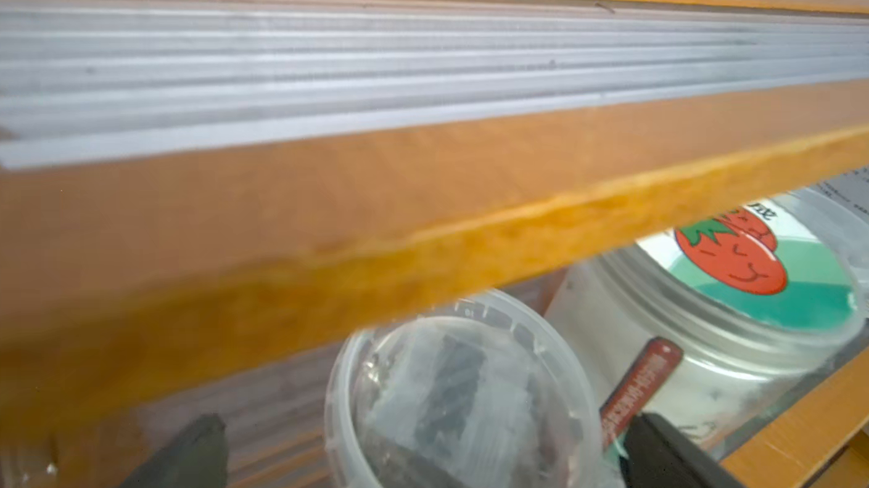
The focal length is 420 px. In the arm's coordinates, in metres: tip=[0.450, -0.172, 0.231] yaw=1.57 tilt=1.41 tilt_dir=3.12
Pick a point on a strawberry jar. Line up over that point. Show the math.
Strawberry jar: pixel (734, 295)
Going straight down, the gripper lands at: (420, 438)
Error right in the picture: about 0.085 m
Error up in the picture: about 0.032 m
Picture right, in the arm's axes = (cos(yaw), sin(yaw)) = (cos(1.57), sin(1.57)) = (0.001, 1.000)
Picture up, in the arm's axes = (-sin(yaw), cos(yaw)) = (-1.000, 0.001)
Move = error right * picture right + error up * picture up = 0.085 * (0.001, 1.000) + 0.032 * (-1.000, 0.001) = (-0.032, 0.085) m
New position = tip + move = (0.450, -0.172) + (-0.032, 0.085) = (0.418, -0.087) m
Distance to move = sqrt((-0.032)^2 + 0.085^2) = 0.091 m
Lined up to begin with (within 0.02 m)? 0.091 >= 0.02, so no
